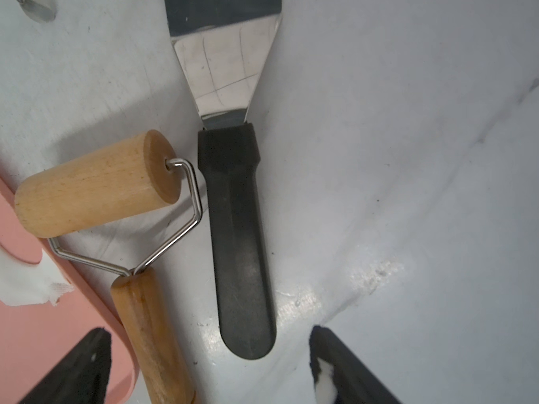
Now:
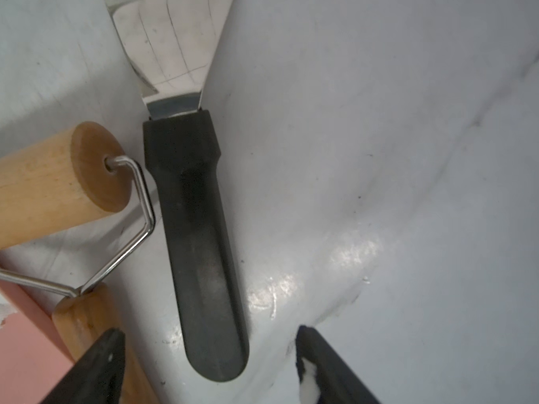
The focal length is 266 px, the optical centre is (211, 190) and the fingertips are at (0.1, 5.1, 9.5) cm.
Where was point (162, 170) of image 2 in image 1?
[212, 170]
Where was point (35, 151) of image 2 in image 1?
[113, 150]
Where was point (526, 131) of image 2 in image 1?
[525, 149]
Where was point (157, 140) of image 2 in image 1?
[209, 146]
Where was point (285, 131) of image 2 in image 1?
[315, 143]
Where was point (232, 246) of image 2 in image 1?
[265, 239]
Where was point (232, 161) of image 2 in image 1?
[268, 166]
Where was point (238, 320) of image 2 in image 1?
[268, 303]
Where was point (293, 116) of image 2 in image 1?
[321, 130]
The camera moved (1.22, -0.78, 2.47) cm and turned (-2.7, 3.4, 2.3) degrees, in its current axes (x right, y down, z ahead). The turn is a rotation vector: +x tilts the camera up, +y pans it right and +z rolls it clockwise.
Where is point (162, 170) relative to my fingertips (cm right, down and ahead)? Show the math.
Same point in image 1: (212, 170)
Lens distortion: small
Corrected for the turn = (212, 170) rotated by (2.7, -3.4, -2.3) degrees = (195, 158)
Disparity in x = 195 − 162 = 33 px
Pixels from centre = 195 − 211 = -16 px
Depth = (focal length × move right − pixels from centre × move ahead) / disparity = (266 × 1.22 − (-16) × 2.47) / 33 = (324.52 − (-39.52)) / 33 = 364.04 / 33 = 11.0 cm
Right of the camera = (x − centre x) × depth / focal length = (162 − 211) × 11.0 / 266 = -2.0 cm
Down from the camera = (y − centre y) × depth / focal length = (170 − 190) × 11.0 / 266 = -0.8 cm
Offset = (right, down, depth) − fingertips = (-2.0, -0.8, 11.0) − (0.1, 5.1, 9.5) = (-2.1, -5.9, 1.5) cm
Would closing now pinch that exact spot? no
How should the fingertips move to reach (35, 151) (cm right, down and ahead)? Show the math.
Same point in image 1: (113, 150)
Lens distortion: small
Corrected for the turn = (113, 150) rotated by (2.7, -3.4, -2.3) degrees = (92, 140)
Disparity in x = 92 − 35 = 57 px
Pixels from centre = 92 − 211 = -119 px
Depth = (focal length × move right − pixels from centre × move ahead) / disparity = (266 × 1.22 − (-119) × 2.47) / 57 = (324.52 − (-293.93)) / 57 = 618.45 / 57 = 10.9 cm
Right of the camera = (x − centre x) × depth / focal length = (35 − 211) × 10.9 / 266 = -7.2 cm
Down from the camera = (y − centre y) × depth / focal length = (151 − 190) × 10.9 / 266 = -1.6 cm
Offset = (right, down, depth) − fingertips = (-7.2, -1.6, 10.9) − (0.1, 5.1, 9.5) = (-7.3, -6.7, 1.4) cm
Would closing now pinch that exact spot? no
